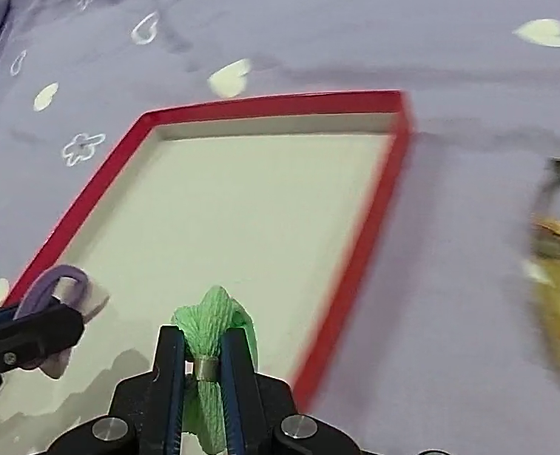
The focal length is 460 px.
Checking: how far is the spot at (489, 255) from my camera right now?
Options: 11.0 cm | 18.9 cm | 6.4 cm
18.9 cm

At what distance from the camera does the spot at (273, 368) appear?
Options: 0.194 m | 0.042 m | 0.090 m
0.194 m

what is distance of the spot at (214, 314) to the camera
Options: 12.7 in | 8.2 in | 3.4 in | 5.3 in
5.3 in

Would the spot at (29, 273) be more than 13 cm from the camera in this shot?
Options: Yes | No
Yes

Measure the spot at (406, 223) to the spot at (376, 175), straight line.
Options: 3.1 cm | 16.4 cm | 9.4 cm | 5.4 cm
3.1 cm

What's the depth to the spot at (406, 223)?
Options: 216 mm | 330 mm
216 mm

